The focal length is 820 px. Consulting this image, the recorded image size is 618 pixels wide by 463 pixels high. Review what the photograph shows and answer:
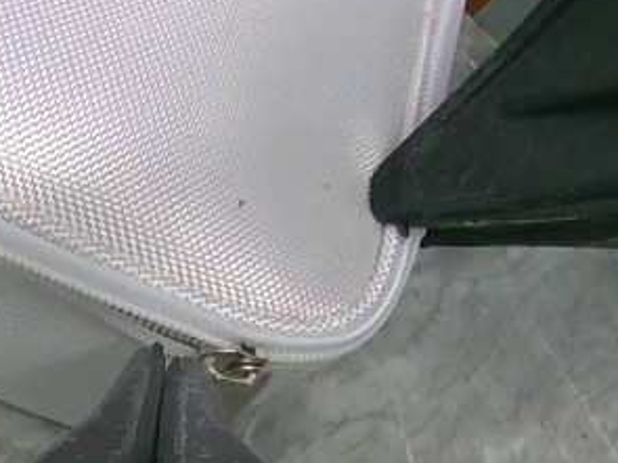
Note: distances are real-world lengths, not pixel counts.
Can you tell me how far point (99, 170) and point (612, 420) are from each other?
0.841 feet

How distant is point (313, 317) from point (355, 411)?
0.112 meters

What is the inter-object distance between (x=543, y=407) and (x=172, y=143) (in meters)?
0.210

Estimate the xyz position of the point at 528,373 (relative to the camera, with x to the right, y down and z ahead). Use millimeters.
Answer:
(83, 54, 322)

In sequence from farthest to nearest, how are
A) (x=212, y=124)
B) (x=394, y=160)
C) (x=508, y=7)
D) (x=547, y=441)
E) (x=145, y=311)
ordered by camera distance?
(x=508, y=7) → (x=547, y=441) → (x=394, y=160) → (x=212, y=124) → (x=145, y=311)

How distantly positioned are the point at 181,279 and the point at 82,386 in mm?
55

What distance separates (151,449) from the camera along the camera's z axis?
9.9 centimetres

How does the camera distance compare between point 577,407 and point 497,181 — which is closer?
point 497,181

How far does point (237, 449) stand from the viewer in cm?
9.7

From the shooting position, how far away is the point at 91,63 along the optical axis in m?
0.159

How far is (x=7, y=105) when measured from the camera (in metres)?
0.146

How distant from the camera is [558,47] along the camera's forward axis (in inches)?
7.26

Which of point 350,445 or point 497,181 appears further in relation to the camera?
point 350,445

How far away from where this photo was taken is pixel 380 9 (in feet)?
0.742

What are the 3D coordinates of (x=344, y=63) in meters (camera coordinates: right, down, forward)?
(0.008, -0.041, 0.209)

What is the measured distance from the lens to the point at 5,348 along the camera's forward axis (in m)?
0.182

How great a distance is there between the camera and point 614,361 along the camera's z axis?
0.351 m

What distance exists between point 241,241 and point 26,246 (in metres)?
0.044

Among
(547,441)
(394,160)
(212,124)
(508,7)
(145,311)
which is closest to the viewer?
(145,311)

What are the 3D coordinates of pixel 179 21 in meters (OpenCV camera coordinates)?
(-0.028, -0.045, 0.177)

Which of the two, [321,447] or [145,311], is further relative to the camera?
[321,447]

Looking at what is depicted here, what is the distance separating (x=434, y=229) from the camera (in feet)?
0.661

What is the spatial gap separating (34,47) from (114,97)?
1.8cm
